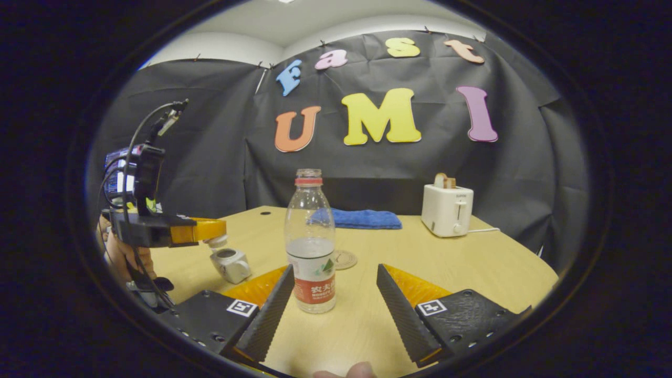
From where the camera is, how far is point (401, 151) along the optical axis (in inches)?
25.16

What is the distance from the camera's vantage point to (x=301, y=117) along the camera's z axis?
2.814ft

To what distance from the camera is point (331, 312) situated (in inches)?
7.28

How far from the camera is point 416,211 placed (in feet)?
2.199

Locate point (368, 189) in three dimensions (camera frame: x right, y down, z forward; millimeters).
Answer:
(137, -17, 719)

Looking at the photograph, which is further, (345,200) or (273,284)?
(345,200)

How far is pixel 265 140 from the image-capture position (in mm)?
961

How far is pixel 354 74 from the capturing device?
711 mm

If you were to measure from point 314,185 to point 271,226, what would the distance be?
49.4cm

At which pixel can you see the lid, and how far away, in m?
(216, 242), 0.215 m

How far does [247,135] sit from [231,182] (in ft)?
1.356

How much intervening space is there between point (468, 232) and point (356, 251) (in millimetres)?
391

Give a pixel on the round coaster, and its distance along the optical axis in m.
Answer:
(345, 259), 0.356 m

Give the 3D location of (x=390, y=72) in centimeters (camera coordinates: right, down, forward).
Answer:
(27.5, -70.7, 62.1)

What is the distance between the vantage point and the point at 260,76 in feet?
3.505

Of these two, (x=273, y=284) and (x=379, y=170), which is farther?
(x=379, y=170)

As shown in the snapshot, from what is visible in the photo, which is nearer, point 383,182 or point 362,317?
point 362,317

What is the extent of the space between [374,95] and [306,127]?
40.8 cm

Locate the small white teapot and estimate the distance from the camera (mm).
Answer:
(231, 264), 222 mm

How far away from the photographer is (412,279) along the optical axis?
4.01 inches

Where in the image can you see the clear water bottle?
(311,247)
